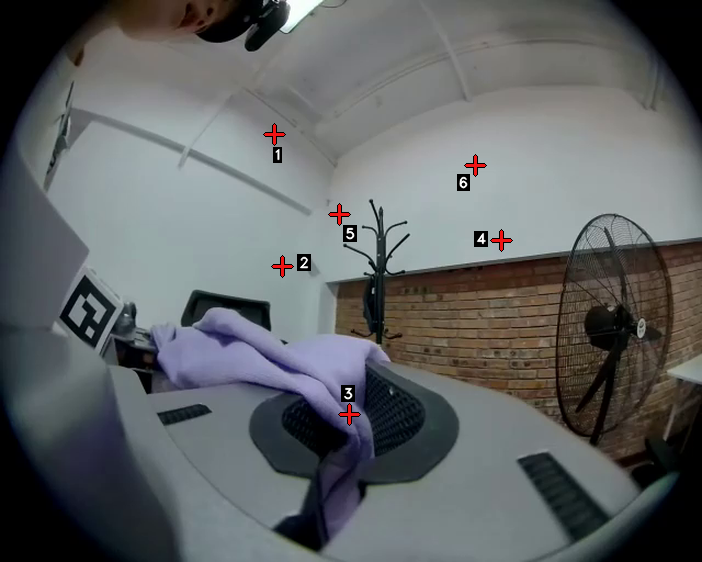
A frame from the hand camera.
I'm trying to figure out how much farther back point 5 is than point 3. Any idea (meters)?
1.57

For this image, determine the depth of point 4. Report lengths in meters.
0.72

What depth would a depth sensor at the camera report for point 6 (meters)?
0.85

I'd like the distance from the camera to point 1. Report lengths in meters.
1.31

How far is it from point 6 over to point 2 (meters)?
1.69

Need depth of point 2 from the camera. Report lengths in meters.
1.38

